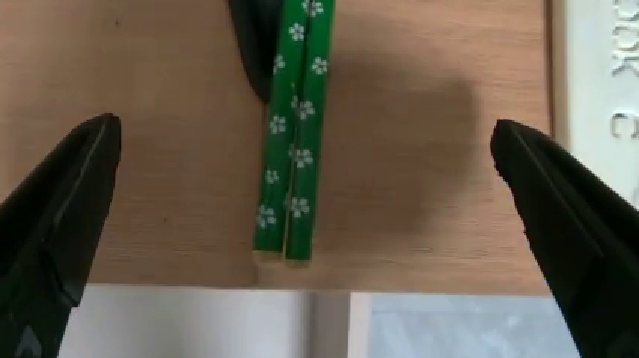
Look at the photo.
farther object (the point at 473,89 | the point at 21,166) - The point at 473,89.
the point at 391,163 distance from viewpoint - 6.1 in.
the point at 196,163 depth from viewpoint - 5.6 in.
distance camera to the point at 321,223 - 6.0 in.
